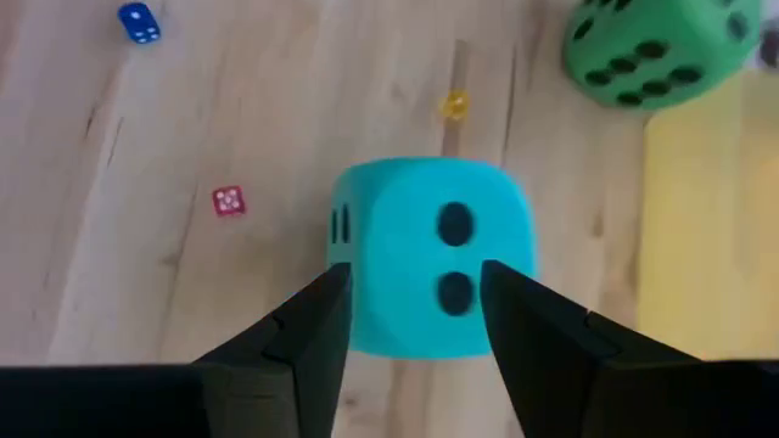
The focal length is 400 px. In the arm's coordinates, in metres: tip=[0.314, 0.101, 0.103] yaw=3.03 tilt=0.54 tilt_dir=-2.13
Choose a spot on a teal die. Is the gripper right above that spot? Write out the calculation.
Teal die: pixel (431, 213)
Where the gripper would land: (386, 280)
Error right in the picture ≈ 0.018 m
Error up in the picture ≈ 0.026 m
Picture right, in the arm's axes = (cos(yaw), sin(yaw)) = (cos(3.03), sin(3.03)) = (-0.994, 0.111)
Picture up, in the arm's axes = (-sin(yaw), cos(yaw)) = (-0.111, -0.994)
Move = error right × picture right + error up × picture up = 0.018 × (-0.994, 0.111) + 0.026 × (-0.111, -0.994) = (-0.021, -0.024) m
New position = tip + move = (0.314, 0.101) + (-0.021, -0.024) = (0.293, 0.077) m
Length of the move = √((-0.021)² + (-0.024)²) = 0.032 m
Lined up (within 0.02 m)? 0.032 ≥ 0.02, so no
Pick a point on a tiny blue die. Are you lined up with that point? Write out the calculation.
Tiny blue die: pixel (147, 31)
Where the gripper would land: (386, 280)
Error right in the picture ≈ -0.108 m
Error up in the picture ≈ 0.121 m
Picture right, in the arm's axes = (cos(yaw), sin(yaw)) = (cos(3.03), sin(3.03)) = (-0.994, 0.111)
Picture up, in the arm's axes = (-sin(yaw), cos(yaw)) = (-0.111, -0.994)
Move = error right × picture right + error up × picture up = -0.108 × (-0.994, 0.111) + 0.121 × (-0.111, -0.994) = (0.094, -0.132) m
New position = tip + move = (0.314, 0.101) + (0.094, -0.132) = (0.408, -0.031) m
Length of the move = √(0.094² + (-0.132)²) = 0.162 m
Lined up (within 0.02 m)? 0.162 ≥ 0.02, so no
